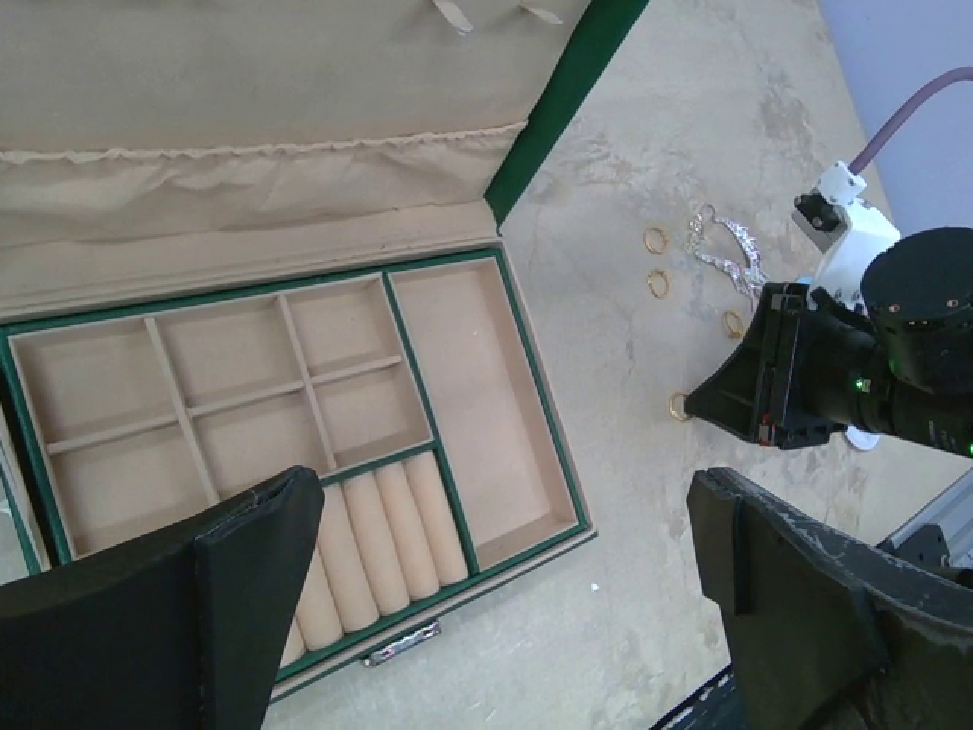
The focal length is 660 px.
Q: The box lid, relative to the gripper: left side or right side?
A: Left
Q: What's the approach-axis offset to the box lid from the fingertips in inches?
A: 4.5 inches
